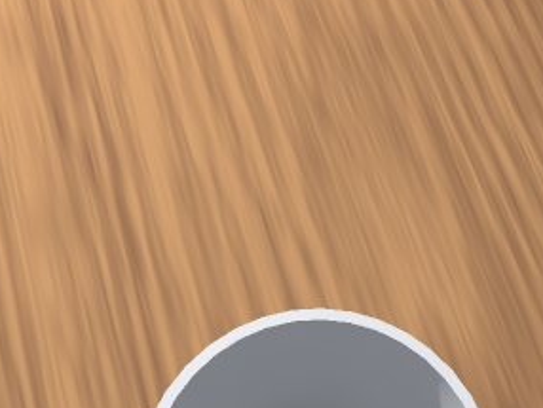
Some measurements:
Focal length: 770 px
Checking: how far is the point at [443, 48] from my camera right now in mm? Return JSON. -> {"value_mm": 364}
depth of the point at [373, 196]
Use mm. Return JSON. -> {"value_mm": 333}
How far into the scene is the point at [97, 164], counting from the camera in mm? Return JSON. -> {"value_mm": 338}
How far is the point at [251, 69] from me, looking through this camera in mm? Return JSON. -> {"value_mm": 358}
